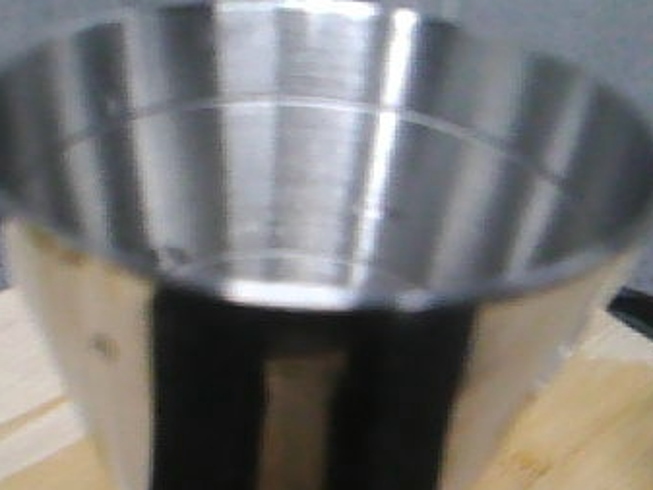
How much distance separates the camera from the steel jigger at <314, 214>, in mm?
Roughly 105 millimetres.
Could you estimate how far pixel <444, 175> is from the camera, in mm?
Roughly 100 millimetres.
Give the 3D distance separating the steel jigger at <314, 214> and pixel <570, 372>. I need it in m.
Roughly 0.159 metres.
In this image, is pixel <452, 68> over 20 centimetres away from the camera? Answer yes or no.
No.
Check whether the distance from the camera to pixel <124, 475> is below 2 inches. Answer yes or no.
No.
